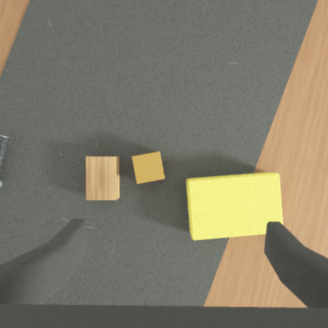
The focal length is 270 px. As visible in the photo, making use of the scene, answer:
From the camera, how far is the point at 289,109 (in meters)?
0.338

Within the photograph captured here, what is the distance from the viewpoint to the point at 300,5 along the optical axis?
1.102 ft

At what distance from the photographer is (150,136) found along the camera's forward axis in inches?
13.33

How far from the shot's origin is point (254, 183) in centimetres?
30.4

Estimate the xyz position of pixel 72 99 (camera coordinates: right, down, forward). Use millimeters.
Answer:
(-111, -79, 339)

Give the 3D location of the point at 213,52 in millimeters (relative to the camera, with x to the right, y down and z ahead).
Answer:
(62, -139, 337)

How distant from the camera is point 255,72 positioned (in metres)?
0.337

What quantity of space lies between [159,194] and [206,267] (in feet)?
0.357

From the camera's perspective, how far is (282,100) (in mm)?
338

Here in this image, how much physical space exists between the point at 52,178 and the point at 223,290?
9.98 inches

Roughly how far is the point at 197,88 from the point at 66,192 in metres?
0.205

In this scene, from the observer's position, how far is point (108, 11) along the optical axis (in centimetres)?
33.9

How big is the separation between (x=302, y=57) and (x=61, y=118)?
311 millimetres

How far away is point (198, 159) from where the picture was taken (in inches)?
13.30

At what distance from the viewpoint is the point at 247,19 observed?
337mm

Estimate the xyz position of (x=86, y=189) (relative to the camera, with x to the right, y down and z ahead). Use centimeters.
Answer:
(-8.8, 2.9, 31.5)
